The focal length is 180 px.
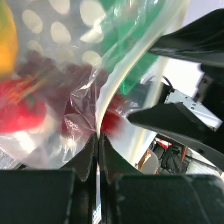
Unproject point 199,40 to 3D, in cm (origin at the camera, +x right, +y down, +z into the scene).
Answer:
(6.7, -5.4, 14.3)

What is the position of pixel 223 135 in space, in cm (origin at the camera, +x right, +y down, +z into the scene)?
(11.5, 2.4, 19.4)

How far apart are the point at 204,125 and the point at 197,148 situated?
0.029 metres

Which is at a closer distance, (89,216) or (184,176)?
(184,176)

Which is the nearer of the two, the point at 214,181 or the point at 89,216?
the point at 214,181

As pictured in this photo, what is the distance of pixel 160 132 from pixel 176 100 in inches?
14.39

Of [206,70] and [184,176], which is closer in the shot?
[184,176]

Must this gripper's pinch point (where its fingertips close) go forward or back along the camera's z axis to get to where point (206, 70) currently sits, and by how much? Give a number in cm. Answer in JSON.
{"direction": "forward", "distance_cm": 4.7}

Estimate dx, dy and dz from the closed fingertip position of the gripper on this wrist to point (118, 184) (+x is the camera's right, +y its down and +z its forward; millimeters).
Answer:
(12, -5, -114)

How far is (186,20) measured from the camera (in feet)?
2.119

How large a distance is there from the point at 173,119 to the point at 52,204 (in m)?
0.188

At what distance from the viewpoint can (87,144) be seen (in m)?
0.116

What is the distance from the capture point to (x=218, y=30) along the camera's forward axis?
0.506ft

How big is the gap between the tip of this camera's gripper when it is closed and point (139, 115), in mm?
66

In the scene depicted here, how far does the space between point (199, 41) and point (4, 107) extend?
218 mm

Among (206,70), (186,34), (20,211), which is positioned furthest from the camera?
(206,70)

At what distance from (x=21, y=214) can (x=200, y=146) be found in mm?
188

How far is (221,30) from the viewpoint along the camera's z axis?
15.3 cm

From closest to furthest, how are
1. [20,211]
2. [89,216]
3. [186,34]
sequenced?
[20,211]
[89,216]
[186,34]

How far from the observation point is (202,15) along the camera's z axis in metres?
0.609

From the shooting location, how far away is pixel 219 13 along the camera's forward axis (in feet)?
0.518

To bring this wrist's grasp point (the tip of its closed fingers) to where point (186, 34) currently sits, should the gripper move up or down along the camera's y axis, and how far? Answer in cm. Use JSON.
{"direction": "up", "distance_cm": 8.1}

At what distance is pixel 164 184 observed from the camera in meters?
0.034

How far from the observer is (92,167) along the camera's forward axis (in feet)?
0.266

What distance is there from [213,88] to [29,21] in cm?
23.2

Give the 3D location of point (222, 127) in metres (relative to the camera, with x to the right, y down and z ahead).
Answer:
(0.114, 0.016, 0.195)

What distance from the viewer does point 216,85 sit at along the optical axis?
20.5cm
